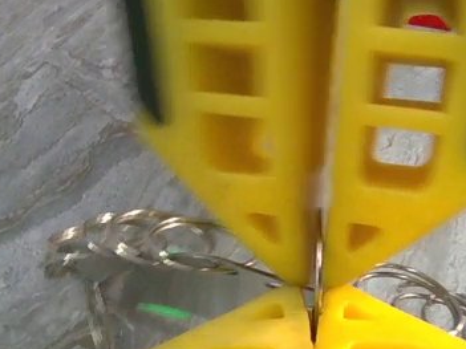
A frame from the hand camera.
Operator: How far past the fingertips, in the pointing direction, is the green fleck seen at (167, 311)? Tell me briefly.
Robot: 0.144 m or so.
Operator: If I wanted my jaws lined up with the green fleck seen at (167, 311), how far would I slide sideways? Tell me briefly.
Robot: Probably 0.078 m left.
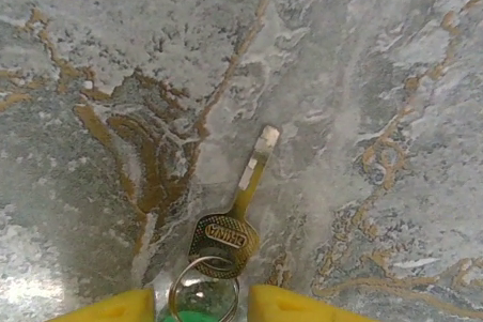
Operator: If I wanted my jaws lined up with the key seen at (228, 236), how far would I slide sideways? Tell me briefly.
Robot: Probably 0.006 m right.
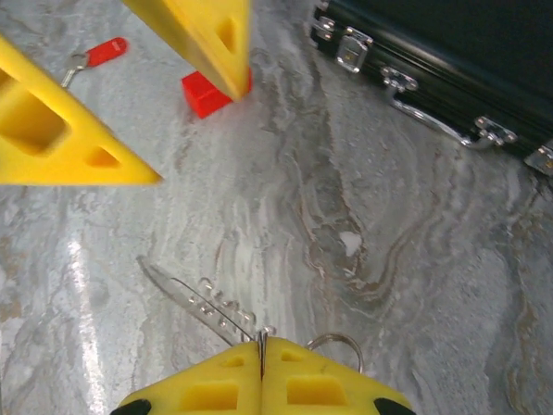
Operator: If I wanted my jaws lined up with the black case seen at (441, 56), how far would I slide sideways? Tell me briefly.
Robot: Probably 0.152 m right.
